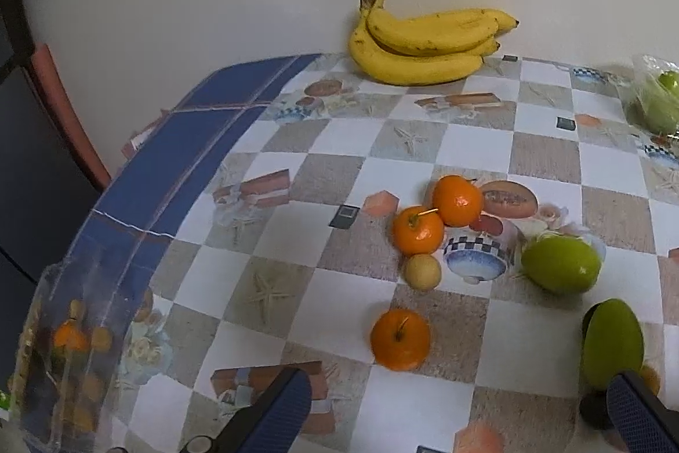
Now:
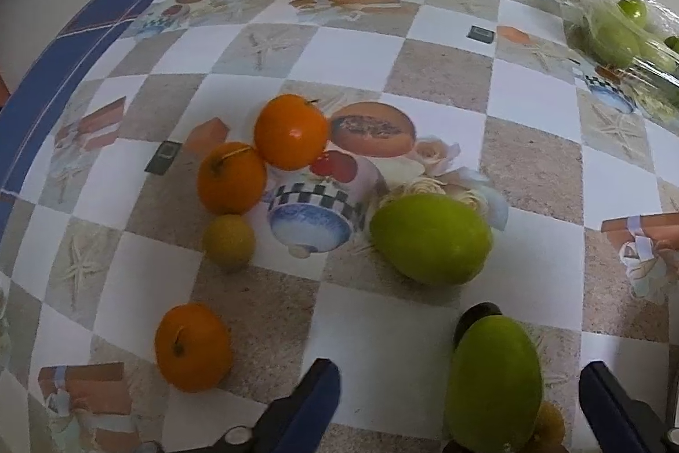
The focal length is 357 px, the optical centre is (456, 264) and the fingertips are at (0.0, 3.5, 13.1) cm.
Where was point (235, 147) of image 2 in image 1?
[422, 209]
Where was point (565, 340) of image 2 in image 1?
[653, 330]
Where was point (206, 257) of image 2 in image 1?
[400, 285]
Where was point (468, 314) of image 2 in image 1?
[589, 312]
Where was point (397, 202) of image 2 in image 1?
[534, 246]
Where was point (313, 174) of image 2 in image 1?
[472, 230]
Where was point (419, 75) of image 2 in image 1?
[530, 160]
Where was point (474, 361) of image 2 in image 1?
[602, 329]
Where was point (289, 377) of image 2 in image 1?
[471, 361]
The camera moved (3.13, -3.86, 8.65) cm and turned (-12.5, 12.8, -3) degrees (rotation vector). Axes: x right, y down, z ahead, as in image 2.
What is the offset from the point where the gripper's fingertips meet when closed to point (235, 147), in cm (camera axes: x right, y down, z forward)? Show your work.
Match in image 1: (422, 209)
Lens distortion: too large to triangulate
Depth ≈ 13.7 cm
Right of the camera ≈ -10.3 cm
Down from the camera ≈ -5.5 cm
From the fingertips = (right, down, depth) - fingertips = (-10.3, -5.5, 13.7) - (0.0, 3.5, 13.1) = (-10.3, -9.0, 0.6) cm
Between the fingers? no
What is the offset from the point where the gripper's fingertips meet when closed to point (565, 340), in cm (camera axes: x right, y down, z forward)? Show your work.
Match in image 1: (653, 330)
Lens distortion: too large to triangulate
Depth ≈ 17.4 cm
Right of the camera ≈ 5.6 cm
Down from the camera ≈ 3.9 cm
From the fingertips = (right, down, depth) - fingertips = (5.6, 3.9, 17.4) - (0.0, 3.5, 13.1) = (5.6, 0.4, 4.3) cm
Between the fingers? no
